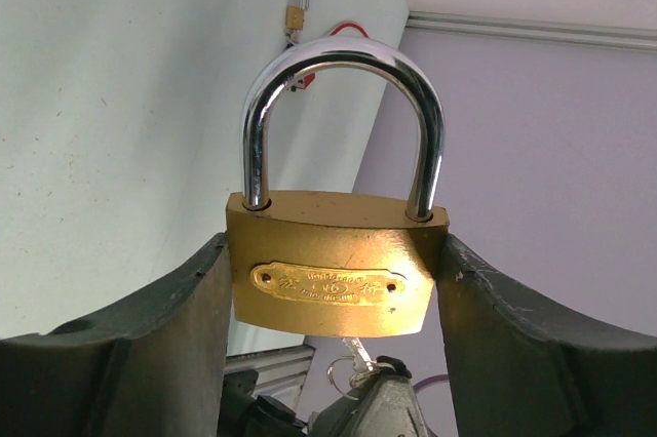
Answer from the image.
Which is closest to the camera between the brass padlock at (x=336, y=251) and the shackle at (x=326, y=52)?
shackle
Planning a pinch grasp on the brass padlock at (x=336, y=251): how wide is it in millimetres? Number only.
54
